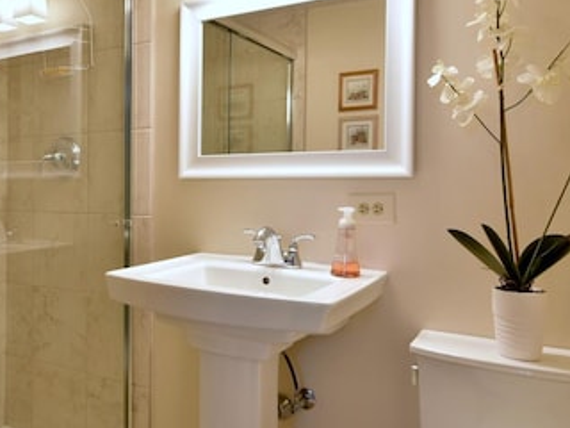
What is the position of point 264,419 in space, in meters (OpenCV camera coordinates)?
(-0.06, 0.52, 1.38)

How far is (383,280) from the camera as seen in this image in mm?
1527

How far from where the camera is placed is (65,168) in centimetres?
174

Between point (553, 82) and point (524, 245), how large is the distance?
16.7 inches

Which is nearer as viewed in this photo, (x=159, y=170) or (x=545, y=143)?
(x=545, y=143)

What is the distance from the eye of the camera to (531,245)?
49.5 inches

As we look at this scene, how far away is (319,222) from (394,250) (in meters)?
0.23

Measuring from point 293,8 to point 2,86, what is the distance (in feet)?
3.18

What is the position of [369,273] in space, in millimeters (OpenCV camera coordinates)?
(225, 162, 1526)

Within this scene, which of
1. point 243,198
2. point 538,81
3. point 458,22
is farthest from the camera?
point 243,198

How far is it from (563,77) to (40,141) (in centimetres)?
154

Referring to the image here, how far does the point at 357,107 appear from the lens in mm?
1561

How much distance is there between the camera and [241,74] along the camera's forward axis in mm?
1724

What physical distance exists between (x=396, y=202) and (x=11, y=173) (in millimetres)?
1225

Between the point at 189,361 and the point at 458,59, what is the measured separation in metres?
1.27

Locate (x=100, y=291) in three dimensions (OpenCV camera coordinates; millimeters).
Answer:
(-690, 287, 1871)

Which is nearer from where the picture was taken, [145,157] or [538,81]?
[538,81]

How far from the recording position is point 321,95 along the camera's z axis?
1600mm

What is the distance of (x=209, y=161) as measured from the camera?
1.75m

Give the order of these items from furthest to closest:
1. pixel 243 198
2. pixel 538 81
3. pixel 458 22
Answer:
pixel 243 198 > pixel 458 22 > pixel 538 81

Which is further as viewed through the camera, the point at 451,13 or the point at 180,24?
the point at 180,24

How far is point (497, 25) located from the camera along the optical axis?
49.0 inches

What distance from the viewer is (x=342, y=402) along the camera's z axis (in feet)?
5.31
